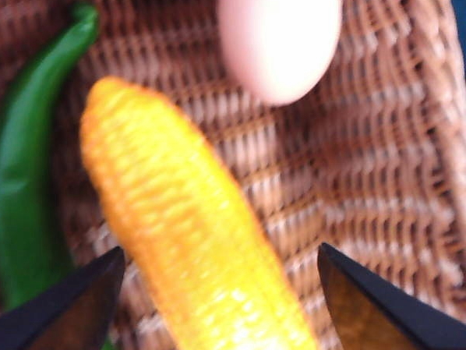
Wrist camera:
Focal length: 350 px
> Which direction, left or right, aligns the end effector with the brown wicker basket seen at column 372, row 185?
Right
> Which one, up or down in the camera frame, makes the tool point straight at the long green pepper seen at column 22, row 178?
Up
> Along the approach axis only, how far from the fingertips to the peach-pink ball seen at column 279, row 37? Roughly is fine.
24 mm
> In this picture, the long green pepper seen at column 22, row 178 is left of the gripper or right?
Left
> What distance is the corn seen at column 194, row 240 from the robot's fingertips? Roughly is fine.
17 mm
